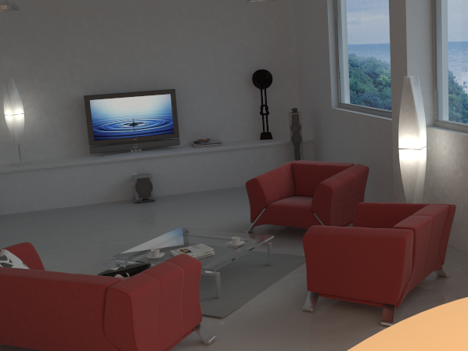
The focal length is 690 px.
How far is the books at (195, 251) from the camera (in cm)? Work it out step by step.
Edges: (172, 256), (212, 248)
Real size: about 38.2 cm
Size in the image = sqrt((212 - 172)^2 + (256 - 248)^2) = 41 px
Distance from the camera = focal length * real size / size in the image = 690 * 38.2 / 41 = 642.9 cm
